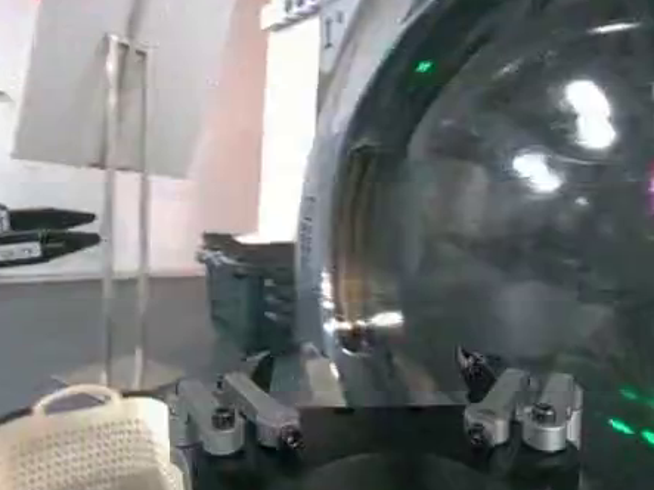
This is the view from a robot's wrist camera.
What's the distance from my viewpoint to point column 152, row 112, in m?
1.68 meters

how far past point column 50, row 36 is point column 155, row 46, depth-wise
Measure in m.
0.25 meters

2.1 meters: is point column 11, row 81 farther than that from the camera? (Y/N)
Y

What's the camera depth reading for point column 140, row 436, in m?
0.89 meters

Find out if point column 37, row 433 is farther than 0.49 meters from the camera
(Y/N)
Y

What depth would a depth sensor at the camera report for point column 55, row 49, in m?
1.39 meters

